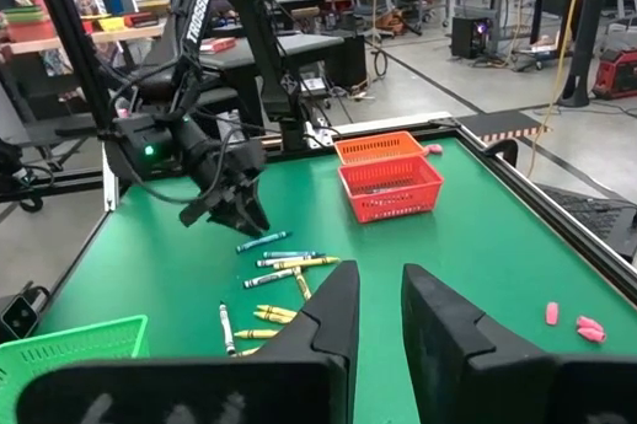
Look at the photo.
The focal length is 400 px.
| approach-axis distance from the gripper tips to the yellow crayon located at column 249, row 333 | 11 inches |
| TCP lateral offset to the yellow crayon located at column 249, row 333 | 5 inches to the left |
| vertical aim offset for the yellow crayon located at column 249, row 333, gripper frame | 10 inches down |
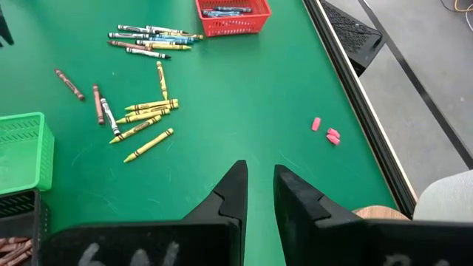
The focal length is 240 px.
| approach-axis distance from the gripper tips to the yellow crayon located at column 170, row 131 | 11 inches |
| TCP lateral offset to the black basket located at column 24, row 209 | 12 inches to the left |
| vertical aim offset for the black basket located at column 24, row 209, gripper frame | 6 inches down |
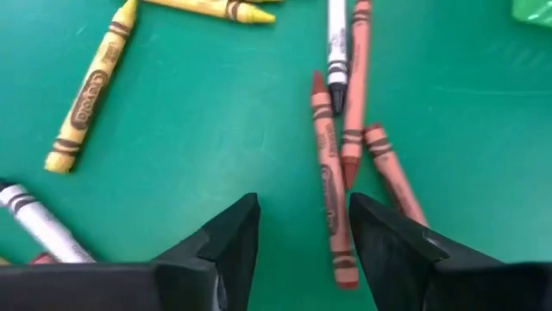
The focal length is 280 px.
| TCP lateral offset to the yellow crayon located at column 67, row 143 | 4 inches to the left |
